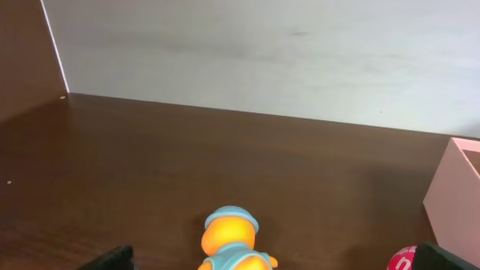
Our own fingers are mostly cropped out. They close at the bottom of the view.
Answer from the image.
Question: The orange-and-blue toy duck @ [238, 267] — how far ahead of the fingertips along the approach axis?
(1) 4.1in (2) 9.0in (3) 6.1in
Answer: 1

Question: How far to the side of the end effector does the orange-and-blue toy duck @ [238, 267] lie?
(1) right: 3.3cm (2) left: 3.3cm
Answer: 2

